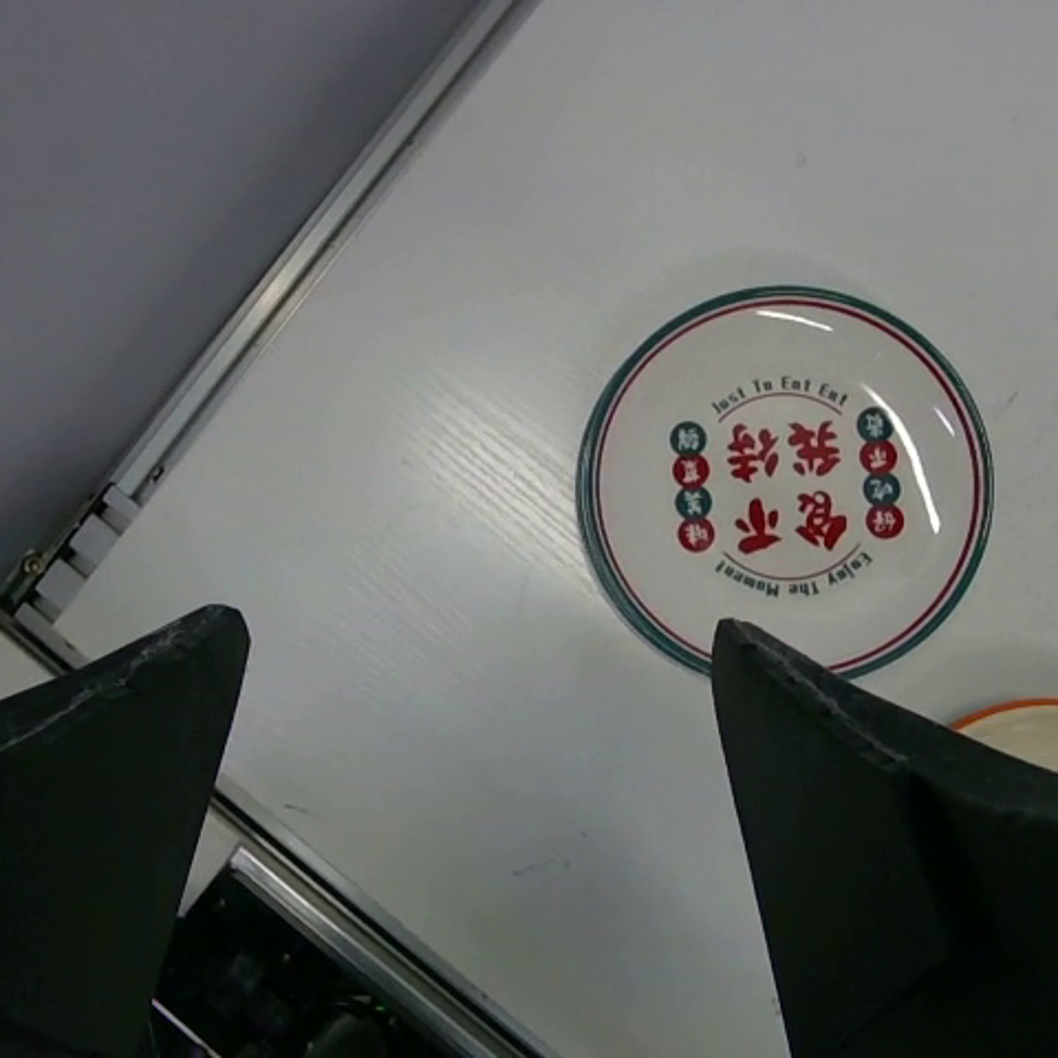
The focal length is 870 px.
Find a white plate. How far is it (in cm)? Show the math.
Pixel: (783, 474)
Opposite edges: (578, 474), (990, 486)
Apparent size = √((990 − 578)² + (486 − 474)²) = 412 px
Real size ≈ 18.2 cm
Distance from the camera = focal length × real size / apparent size = 870 × 18.2 / 412 = 38.4 cm
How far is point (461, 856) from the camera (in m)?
0.41
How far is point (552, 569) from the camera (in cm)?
41.6
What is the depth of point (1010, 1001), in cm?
6.4
